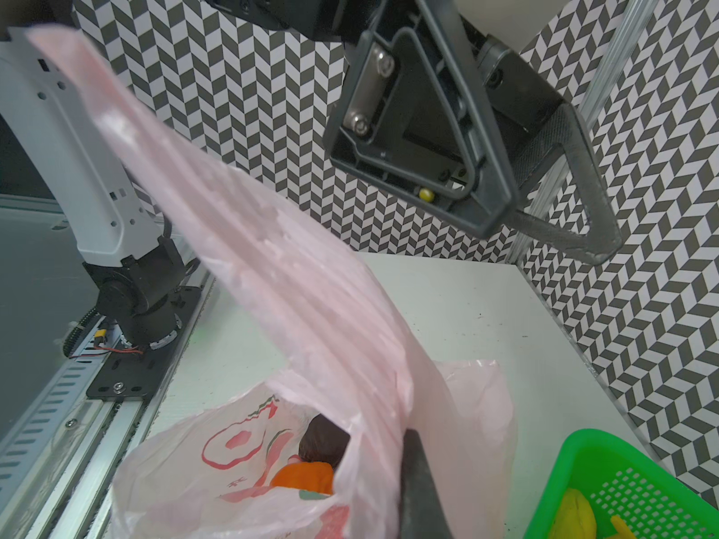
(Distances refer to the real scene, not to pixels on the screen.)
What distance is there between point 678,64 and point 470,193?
66.1 centimetres.
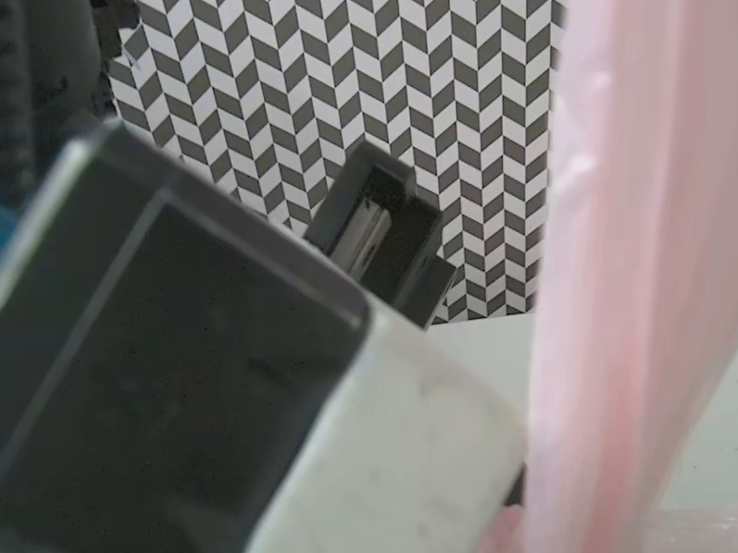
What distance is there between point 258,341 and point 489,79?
64.1 centimetres.
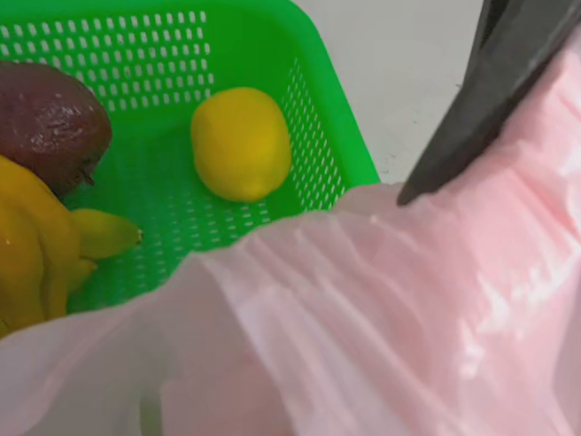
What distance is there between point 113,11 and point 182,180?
11.5 centimetres.
